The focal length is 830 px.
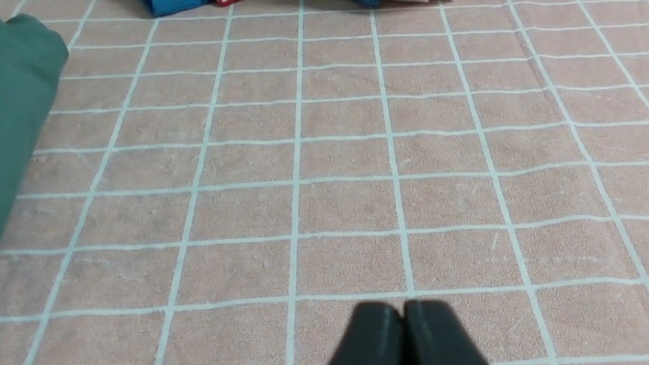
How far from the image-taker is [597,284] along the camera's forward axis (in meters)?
0.342

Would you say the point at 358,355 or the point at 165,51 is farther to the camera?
the point at 165,51

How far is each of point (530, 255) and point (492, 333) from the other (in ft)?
0.165

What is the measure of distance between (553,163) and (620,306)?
0.102 m

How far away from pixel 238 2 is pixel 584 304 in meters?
0.350

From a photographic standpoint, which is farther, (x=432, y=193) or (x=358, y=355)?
(x=432, y=193)

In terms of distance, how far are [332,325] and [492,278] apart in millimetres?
71

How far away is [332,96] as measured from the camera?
0.476 meters

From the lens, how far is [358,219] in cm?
38.4

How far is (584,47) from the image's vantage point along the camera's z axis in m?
0.512

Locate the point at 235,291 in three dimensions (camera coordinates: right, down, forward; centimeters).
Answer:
(-3.7, 4.5, 35.1)

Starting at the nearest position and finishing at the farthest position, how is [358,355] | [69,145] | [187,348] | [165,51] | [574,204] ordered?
1. [358,355]
2. [187,348]
3. [574,204]
4. [69,145]
5. [165,51]

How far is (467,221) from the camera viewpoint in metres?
0.379

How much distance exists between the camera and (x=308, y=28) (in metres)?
0.548

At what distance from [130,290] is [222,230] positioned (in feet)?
0.164

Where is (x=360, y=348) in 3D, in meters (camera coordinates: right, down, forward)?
(0.004, 0.020, 0.099)

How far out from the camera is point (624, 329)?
321 millimetres

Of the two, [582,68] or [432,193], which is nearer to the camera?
[432,193]

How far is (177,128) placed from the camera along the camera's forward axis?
1.493 ft

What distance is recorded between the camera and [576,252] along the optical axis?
1.175 feet

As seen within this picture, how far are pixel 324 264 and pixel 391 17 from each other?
252 mm

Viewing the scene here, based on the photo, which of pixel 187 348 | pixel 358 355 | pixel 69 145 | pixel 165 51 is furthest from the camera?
pixel 165 51

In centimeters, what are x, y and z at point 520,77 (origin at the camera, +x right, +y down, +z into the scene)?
(11.7, -6.2, 48.8)
